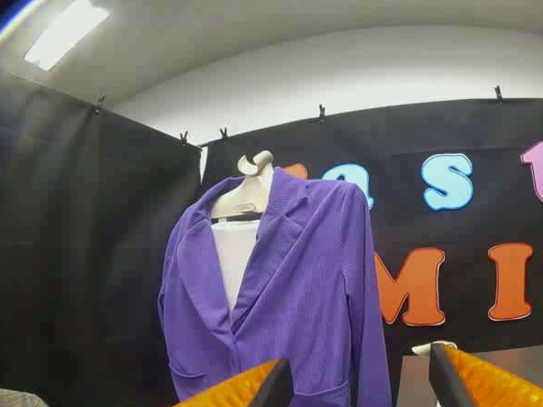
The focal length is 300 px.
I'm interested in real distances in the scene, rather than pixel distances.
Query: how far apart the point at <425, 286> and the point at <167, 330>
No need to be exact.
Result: around 857 millimetres
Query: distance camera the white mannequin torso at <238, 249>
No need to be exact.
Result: around 544 millimetres
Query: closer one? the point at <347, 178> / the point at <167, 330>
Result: the point at <167, 330>
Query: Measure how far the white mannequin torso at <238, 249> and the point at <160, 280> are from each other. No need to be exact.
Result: around 839 millimetres
